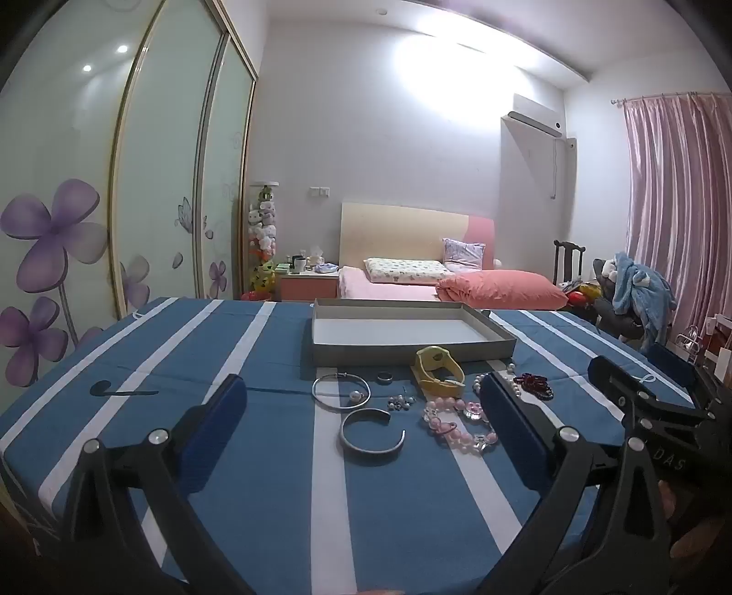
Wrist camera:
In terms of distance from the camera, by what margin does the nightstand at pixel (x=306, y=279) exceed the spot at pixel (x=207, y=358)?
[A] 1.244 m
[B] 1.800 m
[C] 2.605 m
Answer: B
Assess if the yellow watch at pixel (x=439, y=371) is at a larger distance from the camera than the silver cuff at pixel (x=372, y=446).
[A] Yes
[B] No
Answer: A
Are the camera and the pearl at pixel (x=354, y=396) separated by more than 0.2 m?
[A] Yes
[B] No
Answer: A
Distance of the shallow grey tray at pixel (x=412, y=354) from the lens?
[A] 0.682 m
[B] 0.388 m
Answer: B
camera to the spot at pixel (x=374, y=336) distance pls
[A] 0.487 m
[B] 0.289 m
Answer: A
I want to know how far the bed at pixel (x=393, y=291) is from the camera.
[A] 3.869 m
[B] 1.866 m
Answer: B
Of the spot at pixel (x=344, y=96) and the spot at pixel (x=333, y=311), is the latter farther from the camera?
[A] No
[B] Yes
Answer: A
